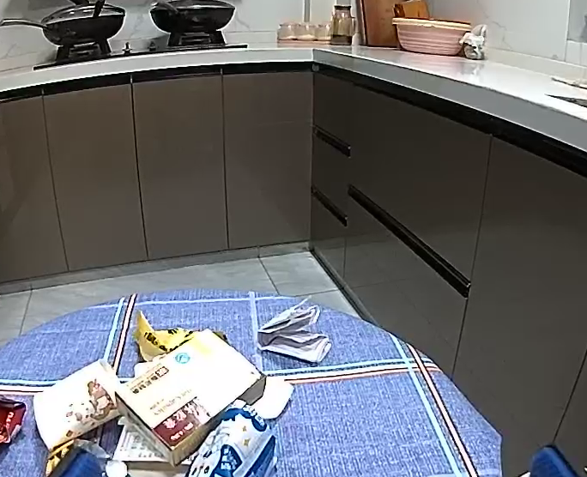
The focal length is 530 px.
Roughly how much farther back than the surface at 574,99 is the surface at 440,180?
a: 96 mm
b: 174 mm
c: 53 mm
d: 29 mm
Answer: b
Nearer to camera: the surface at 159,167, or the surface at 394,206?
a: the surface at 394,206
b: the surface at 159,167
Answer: a
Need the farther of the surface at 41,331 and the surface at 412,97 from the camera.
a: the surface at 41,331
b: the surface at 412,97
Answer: b
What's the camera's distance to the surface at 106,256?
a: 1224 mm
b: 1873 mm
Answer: b
